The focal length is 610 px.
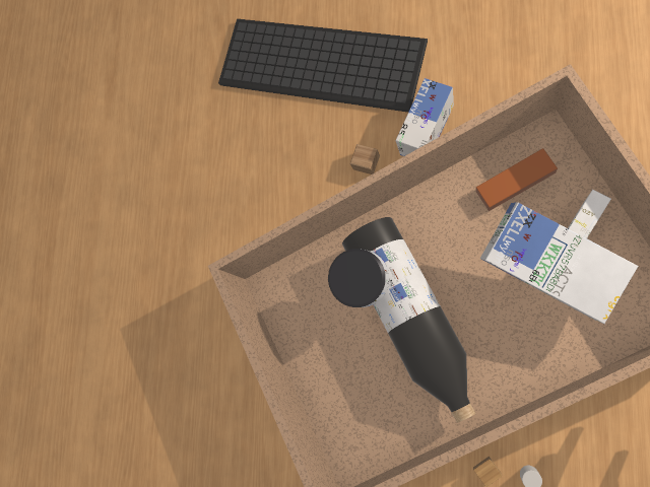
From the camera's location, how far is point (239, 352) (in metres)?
1.01

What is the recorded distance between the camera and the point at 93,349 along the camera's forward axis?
3.534 ft

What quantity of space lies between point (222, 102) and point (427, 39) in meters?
0.38

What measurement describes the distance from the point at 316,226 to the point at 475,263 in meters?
0.26

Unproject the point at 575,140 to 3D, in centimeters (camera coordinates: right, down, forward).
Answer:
(38.8, -16.0, 95.2)

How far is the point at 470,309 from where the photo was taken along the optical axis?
939mm

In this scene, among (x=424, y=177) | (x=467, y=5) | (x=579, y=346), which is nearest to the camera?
(x=579, y=346)

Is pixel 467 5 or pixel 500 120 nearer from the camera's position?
pixel 500 120

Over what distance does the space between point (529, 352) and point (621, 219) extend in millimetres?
240

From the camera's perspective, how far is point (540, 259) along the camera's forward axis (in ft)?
2.69

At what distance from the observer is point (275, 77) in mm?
1077

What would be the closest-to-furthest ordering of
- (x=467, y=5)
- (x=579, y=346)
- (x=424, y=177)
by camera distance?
(x=579, y=346) → (x=424, y=177) → (x=467, y=5)

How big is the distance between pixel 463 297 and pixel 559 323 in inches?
5.55

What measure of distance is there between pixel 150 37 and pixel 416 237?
0.66 metres

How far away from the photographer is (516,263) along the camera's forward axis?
82.2 centimetres

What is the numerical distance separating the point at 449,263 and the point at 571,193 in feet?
0.69

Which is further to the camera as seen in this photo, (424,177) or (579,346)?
(424,177)

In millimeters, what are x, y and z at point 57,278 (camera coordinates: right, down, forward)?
(-503, 66, 1123)

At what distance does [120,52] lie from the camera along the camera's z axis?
1.19 meters

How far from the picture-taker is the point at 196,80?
1134mm

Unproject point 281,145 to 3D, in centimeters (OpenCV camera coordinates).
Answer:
(-7.6, -17.3, 106.8)

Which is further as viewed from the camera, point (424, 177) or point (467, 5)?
point (467, 5)

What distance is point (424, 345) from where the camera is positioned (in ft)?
2.82
